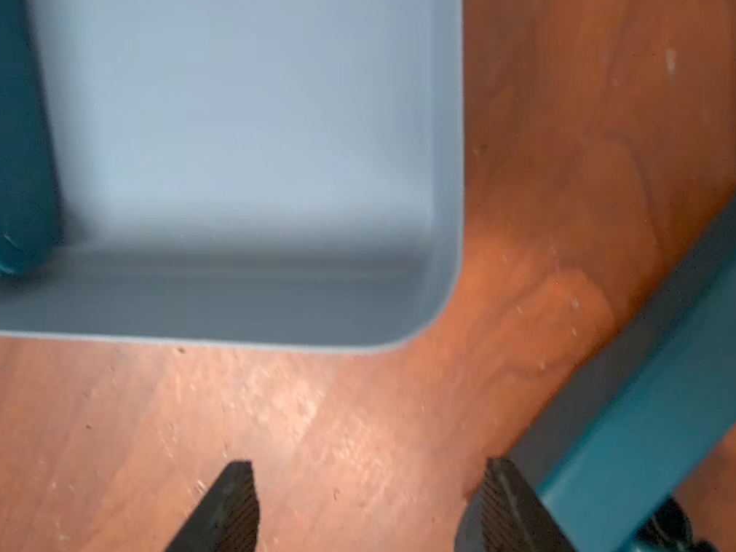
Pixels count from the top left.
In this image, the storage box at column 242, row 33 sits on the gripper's left.
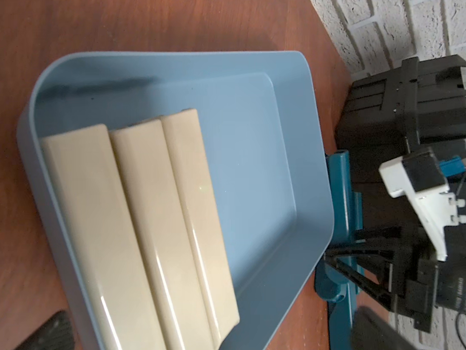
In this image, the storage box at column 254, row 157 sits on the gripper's right.
